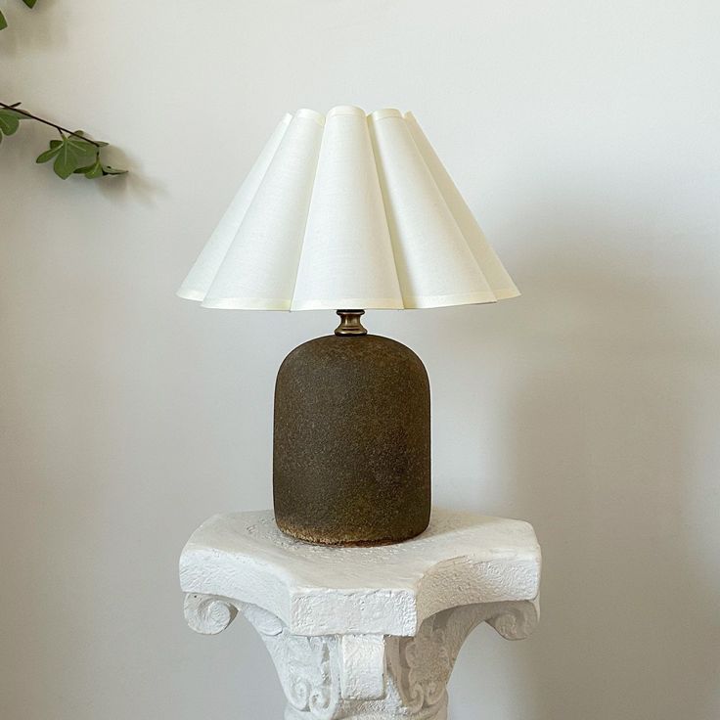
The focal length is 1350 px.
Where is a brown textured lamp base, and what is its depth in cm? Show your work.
Pixel: (351, 439)
Edges: (351, 310), (351, 543)
Apparent span = 543 − 310 = 233 px
Real span ≈ 22.2 cm
Distance = focal length × real span / apparent span = 1350 × 22.2 / 233 = 128.6 cm
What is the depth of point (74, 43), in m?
1.625
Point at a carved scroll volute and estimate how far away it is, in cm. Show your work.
Pixel: (208, 612)
Edges: (185, 608), (234, 618)
Apparent span = √((234 − 185)² + (618 − 608)²) = 50 px
Real span ≈ 4.9 cm
Distance = focal length × real span / apparent span = 1350 × 4.9 / 50 = 132.3 cm
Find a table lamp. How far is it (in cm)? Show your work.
Pixel: (348, 264)
Edges: (345, 106), (354, 543)
Apparent span = √((354 − 345)² + (543 − 106)²) = 437 px
Real span ≈ 41.4 cm
Distance = focal length × real span / apparent span = 1350 × 41.4 / 437 = 127.9 cm
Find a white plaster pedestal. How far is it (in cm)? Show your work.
Pixel: (365, 607)
Edges: (186, 604), (535, 609)
Apparent span = √((535 − 186)² + (609 − 604)²) = 349 px
Real span ≈ 33.2 cm
Distance = focal length × real span / apparent span = 1350 × 33.2 / 349 = 128.4 cm
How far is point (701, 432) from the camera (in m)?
1.597
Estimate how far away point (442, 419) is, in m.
1.664
